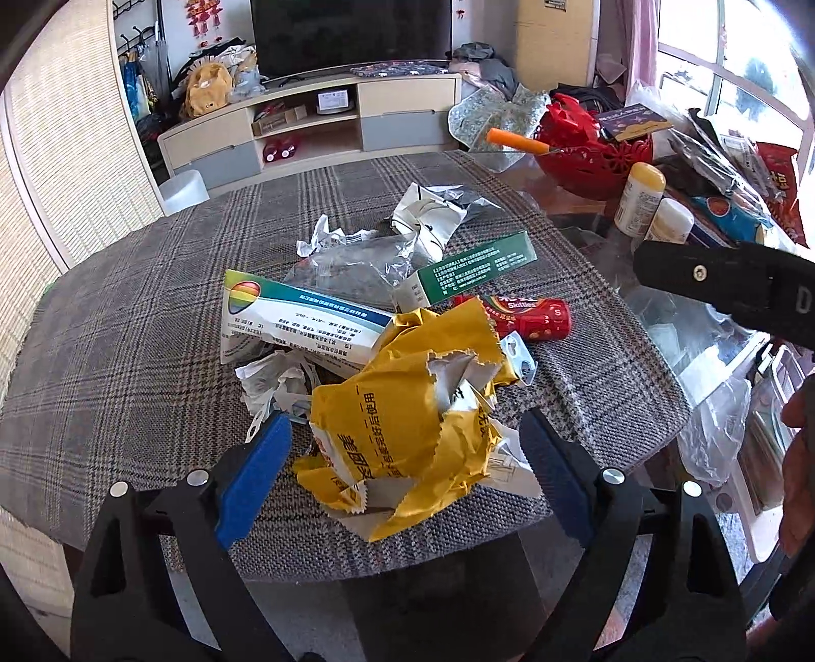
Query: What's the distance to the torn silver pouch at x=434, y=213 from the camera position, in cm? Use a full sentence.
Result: In camera coordinates, the torn silver pouch at x=434, y=213 has a depth of 28.3 centimeters.
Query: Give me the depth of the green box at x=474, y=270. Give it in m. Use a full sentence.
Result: From where the picture was taken, the green box at x=474, y=270 is about 0.199 meters away.
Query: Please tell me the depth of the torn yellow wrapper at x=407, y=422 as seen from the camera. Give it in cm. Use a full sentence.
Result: The distance from the camera to the torn yellow wrapper at x=407, y=422 is 10.8 centimeters.
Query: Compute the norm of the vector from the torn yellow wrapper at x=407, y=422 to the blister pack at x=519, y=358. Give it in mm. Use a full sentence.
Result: The blister pack at x=519, y=358 lies at a distance from the torn yellow wrapper at x=407, y=422 of about 110 millimeters.
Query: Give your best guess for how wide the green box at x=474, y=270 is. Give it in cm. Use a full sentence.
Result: A grasp on the green box at x=474, y=270 requires a jaw opening of about 2.5 centimeters.
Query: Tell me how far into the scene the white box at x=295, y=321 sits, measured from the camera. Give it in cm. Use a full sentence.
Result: The white box at x=295, y=321 has a depth from the camera of 17.2 centimeters.
